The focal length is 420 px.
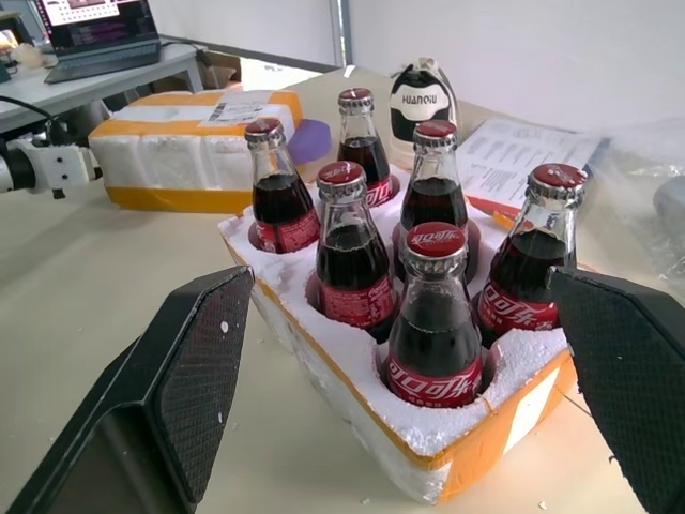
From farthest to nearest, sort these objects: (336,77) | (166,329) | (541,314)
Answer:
(336,77)
(541,314)
(166,329)

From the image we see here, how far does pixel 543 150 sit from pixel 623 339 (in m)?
0.51

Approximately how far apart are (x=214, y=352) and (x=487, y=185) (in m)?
0.45

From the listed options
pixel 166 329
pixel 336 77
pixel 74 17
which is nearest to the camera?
pixel 166 329

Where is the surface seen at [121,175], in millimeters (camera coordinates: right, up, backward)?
(-288, 105, -556)

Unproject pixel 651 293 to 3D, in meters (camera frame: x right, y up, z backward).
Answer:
(0.055, -0.007, -0.074)

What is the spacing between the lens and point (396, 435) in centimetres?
19.4

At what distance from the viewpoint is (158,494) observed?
0.06 metres

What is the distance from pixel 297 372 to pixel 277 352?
0.03 m

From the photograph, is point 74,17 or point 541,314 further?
point 74,17

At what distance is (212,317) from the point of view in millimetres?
77

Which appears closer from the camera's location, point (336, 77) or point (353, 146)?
point (353, 146)

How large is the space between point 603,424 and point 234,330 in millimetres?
75

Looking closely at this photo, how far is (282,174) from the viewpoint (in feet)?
0.99

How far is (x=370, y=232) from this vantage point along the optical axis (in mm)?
246

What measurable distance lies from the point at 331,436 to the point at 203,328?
0.25 meters

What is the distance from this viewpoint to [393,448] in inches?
8.27

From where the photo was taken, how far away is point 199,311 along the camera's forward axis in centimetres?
7.4

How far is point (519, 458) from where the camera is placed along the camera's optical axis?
263mm

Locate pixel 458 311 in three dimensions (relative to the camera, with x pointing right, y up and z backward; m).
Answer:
(0.052, -0.025, -0.187)

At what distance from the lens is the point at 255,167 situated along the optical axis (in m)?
0.30

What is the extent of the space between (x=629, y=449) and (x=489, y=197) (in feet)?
1.36

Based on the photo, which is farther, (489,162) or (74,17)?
(74,17)
